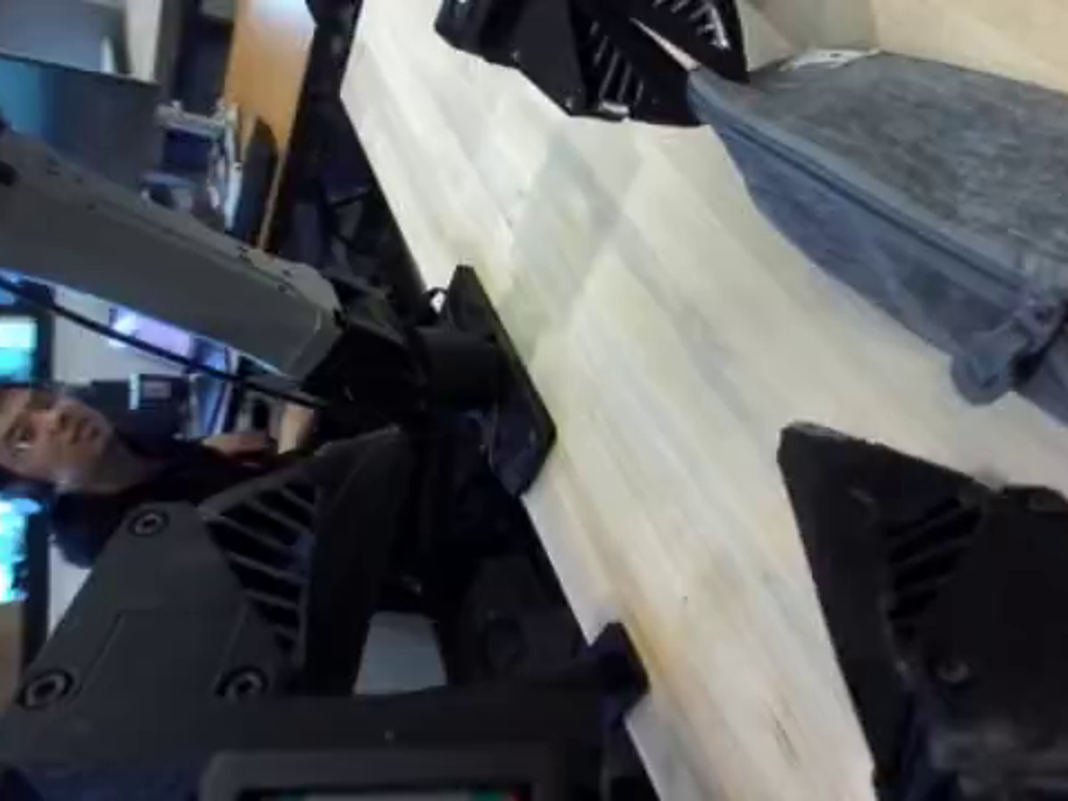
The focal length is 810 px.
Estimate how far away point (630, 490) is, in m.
0.493
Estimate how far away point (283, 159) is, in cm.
142.7
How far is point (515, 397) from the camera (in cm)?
59.3
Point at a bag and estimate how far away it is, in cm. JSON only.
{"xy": [1062, 234], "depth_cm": 21.7}
